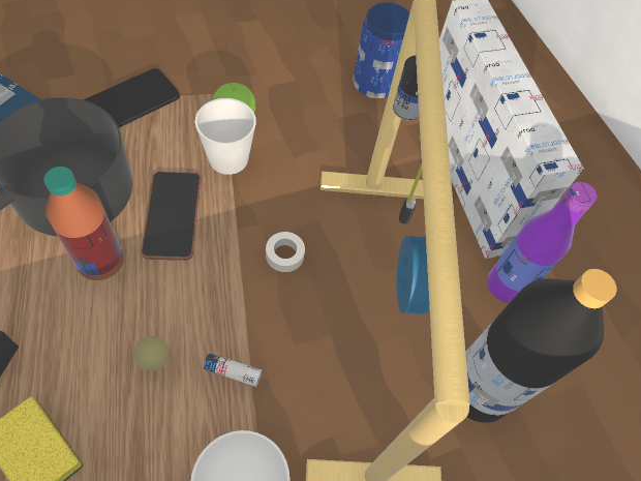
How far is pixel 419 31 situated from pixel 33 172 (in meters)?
0.594

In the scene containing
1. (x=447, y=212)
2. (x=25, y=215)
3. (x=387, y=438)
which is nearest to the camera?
(x=447, y=212)

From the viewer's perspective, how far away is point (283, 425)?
721mm

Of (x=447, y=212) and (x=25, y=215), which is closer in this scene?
(x=447, y=212)

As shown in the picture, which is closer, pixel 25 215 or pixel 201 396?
pixel 201 396

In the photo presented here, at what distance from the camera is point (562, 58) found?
3.526 feet

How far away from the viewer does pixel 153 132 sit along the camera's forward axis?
0.922m

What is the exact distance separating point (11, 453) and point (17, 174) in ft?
1.297

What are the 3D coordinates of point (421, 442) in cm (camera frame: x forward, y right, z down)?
(46.7, 8.0, 15.9)

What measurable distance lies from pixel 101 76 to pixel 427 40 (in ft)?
2.021

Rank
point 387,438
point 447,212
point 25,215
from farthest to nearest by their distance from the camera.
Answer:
point 25,215, point 387,438, point 447,212

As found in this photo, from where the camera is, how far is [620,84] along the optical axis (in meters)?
0.966

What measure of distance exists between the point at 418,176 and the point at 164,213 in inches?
16.26

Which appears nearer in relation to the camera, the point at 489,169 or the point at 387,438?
the point at 387,438

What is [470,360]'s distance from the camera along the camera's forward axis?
67.8 centimetres

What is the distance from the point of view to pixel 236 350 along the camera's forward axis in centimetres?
76.0

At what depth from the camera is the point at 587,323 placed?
0.517m

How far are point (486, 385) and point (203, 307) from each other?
1.216 feet

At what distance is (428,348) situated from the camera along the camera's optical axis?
0.787 m

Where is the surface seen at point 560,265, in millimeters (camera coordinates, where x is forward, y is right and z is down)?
(869, 354, 37)

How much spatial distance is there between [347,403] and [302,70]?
0.573m

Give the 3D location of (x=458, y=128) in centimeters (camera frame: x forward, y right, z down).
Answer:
(87.3, 20.4, -16.5)

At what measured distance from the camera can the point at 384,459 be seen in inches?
22.84
